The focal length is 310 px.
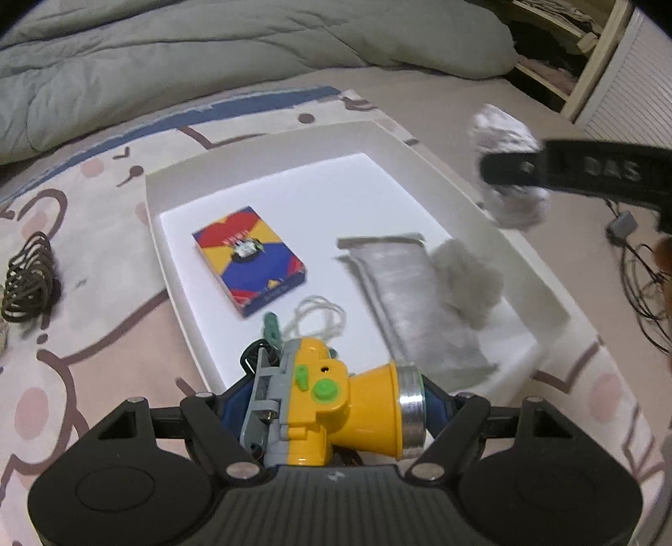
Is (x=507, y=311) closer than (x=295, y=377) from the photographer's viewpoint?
No

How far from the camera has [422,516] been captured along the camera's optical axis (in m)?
0.05

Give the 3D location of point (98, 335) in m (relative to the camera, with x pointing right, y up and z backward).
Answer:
(-0.193, -0.024, -0.201)

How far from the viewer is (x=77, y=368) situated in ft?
0.60

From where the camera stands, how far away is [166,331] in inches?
8.44

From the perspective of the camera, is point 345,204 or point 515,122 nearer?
point 515,122

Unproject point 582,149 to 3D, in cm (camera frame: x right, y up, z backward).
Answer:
(8.0, 5.1, -6.9)

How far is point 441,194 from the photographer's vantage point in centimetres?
30.2

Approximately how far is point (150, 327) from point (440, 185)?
0.994 ft

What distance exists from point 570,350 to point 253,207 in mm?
353

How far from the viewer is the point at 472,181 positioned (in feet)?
1.32

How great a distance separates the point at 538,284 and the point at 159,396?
1.062ft

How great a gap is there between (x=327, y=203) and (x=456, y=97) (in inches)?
22.48

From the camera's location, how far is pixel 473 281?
0.831 ft

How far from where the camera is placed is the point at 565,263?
35.2 centimetres

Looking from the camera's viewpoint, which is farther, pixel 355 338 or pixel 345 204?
pixel 345 204

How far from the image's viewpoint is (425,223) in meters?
0.32

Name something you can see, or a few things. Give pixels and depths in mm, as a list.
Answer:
- colourful card box (250, 258): 236 mm
- white tray (269, 147): 294 mm
- cartoon-print mat (84, 269): 224 mm
- silver pouch (416, 303): 234 mm
- grey fluffy ball (468, 279): 255 mm
- yellow headlamp (340, 403): 112 mm
